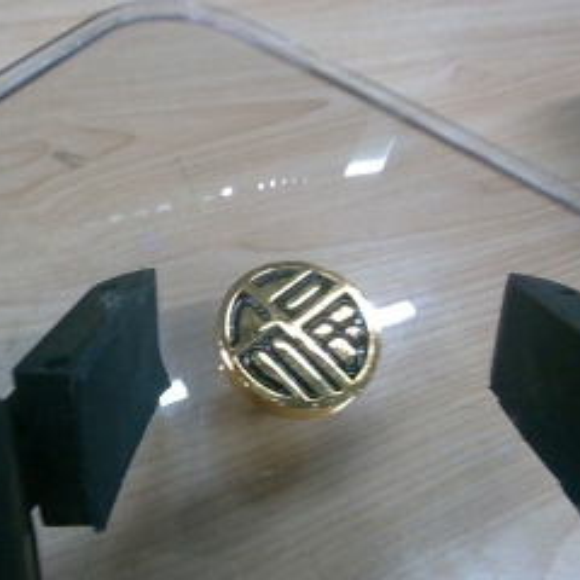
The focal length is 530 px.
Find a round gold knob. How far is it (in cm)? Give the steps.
Position in the image: (296, 332)
Edge pixels: (218, 339), (378, 339)
Span in the image = 378 − 218 = 160 px
Physical span ≈ 3.2 cm
Depth = focal length × physical span ÷ span in the image = 530 × 3.2 ÷ 160 = 10.6 cm
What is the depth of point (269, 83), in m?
0.194
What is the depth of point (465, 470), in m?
0.130
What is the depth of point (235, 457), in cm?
12.1
